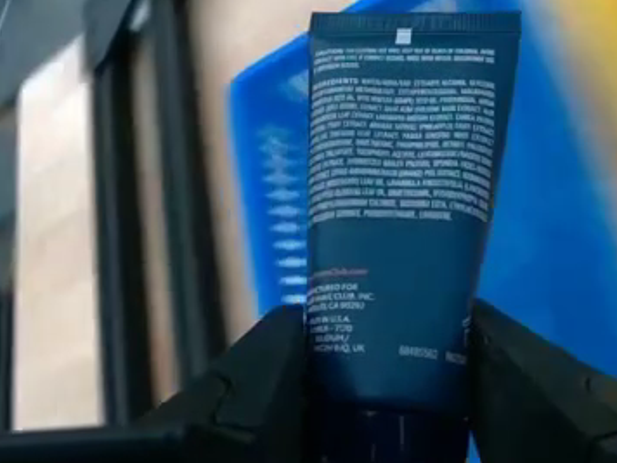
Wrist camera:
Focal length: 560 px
If the photo were flipped vertically, which side would the dark blue tube be on, left or right?
right
To retreat from the blue tray at (x=557, y=276), should a gripper at the image's centre head right or left in the picture?
left
From the viewpoint of someone looking back toward the camera, is the dark blue tube on their left or right?
left
